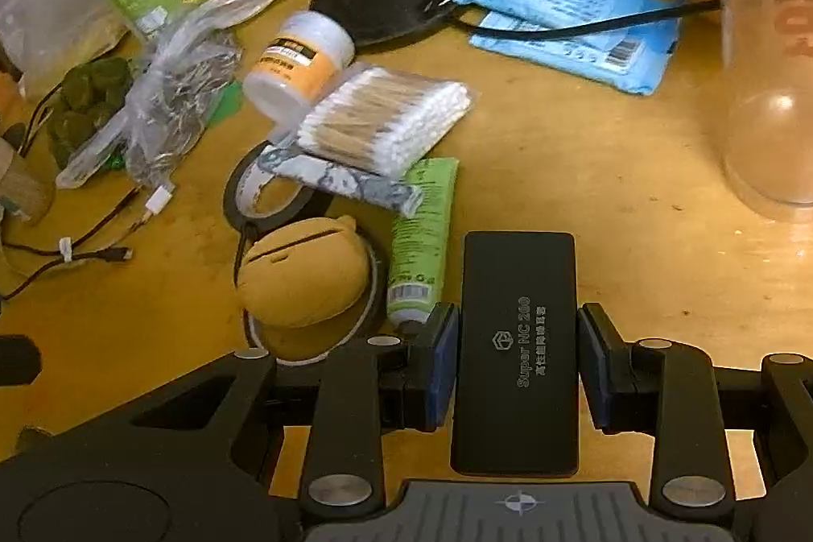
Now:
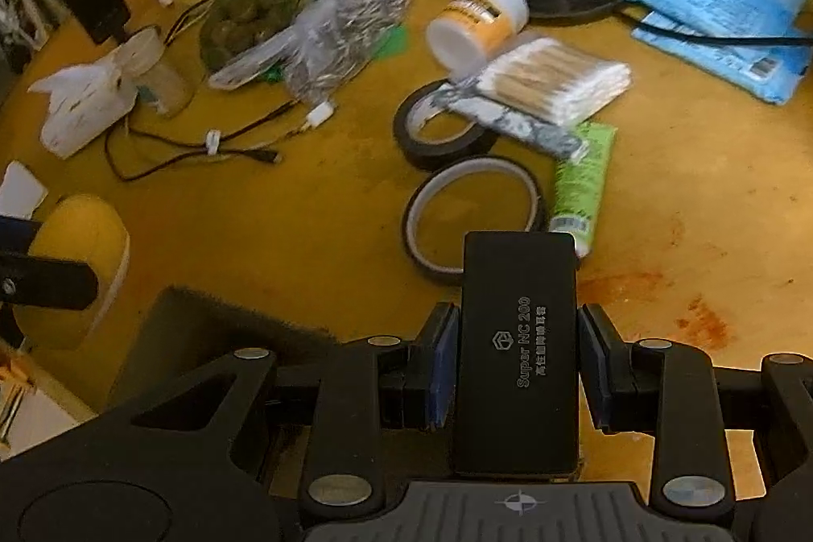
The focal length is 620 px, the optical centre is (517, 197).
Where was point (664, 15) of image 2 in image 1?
[502, 14]
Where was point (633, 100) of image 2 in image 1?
[476, 122]
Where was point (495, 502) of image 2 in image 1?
on the gripper
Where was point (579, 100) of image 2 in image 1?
[406, 138]
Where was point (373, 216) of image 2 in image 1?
[220, 307]
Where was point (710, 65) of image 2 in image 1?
[560, 63]
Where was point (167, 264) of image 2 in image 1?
[47, 386]
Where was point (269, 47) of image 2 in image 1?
[105, 133]
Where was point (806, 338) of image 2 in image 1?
hidden
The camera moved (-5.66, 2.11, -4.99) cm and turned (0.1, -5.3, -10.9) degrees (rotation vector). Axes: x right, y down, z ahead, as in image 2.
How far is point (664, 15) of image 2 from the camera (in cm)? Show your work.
In image 1: (502, 14)
Lens distortion: too large to triangulate
Estimated depth ≈ 41.8 cm
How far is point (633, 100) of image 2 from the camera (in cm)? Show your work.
In image 1: (476, 122)
Lens distortion: small
With the camera's turn undone = (476, 122) rotated by (-0.1, 5.3, 10.9) degrees = (548, 122)
Shift in x = 548 - 633 = -85 px
Pixels from centre = 548 - 517 = 31 px
Depth = (focal length · move right - pixels from centre · move ahead) / shift = (620 · (-5.66) - 31 · (-4.99)) / (-85) = (-3509.2 - (-154.69)) / (-85) = -3354.51 / (-85) = 39.5 cm
